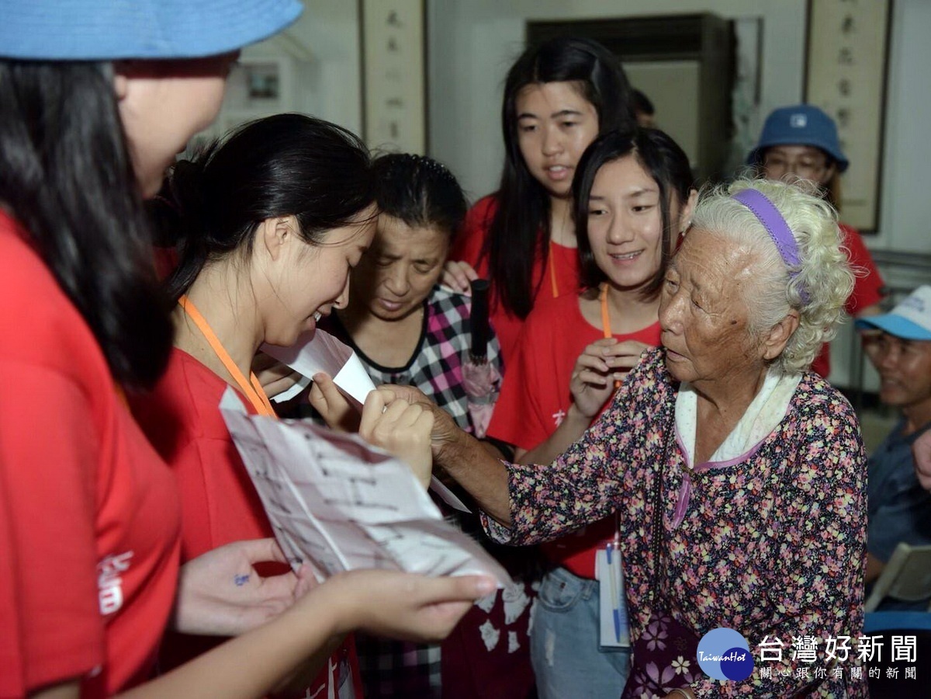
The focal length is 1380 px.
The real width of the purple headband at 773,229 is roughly 0.03 m.
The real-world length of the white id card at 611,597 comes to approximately 0.16 m.
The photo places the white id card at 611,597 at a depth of 2.09 m.
